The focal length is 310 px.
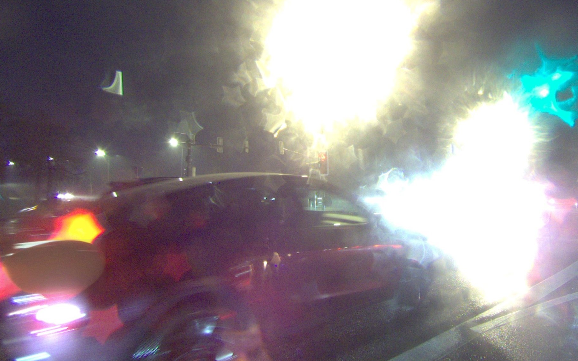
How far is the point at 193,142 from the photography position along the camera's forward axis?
88.2 feet

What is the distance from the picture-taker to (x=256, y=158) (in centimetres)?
5580

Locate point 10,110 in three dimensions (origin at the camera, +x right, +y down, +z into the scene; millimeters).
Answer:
(-21672, -5239, 25085)

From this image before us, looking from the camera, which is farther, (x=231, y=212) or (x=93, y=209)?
(x=231, y=212)

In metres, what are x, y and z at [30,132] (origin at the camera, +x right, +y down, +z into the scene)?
(-20.39, -3.61, 25.36)

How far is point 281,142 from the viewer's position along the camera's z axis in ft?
110

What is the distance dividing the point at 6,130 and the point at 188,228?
3066 centimetres

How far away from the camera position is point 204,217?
3.83 meters

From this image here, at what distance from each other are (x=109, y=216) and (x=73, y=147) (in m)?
38.2

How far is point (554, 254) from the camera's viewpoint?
22.7 feet

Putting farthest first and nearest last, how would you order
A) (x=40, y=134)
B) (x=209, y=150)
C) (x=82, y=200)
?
(x=209, y=150), (x=40, y=134), (x=82, y=200)

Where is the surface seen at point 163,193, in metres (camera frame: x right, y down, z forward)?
(-0.91, 0.09, 2.29)

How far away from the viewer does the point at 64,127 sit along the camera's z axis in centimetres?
3254

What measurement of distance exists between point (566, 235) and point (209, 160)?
182ft

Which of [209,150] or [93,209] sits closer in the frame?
[93,209]

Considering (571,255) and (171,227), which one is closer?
(171,227)

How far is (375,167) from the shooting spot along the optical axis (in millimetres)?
48980

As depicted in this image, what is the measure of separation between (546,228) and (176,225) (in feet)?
44.1

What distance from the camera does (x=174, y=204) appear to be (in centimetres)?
233

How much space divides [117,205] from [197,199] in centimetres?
54

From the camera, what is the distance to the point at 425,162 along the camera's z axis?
43826mm

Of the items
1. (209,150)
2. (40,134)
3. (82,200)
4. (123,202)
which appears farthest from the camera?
(209,150)

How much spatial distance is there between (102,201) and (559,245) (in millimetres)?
10366
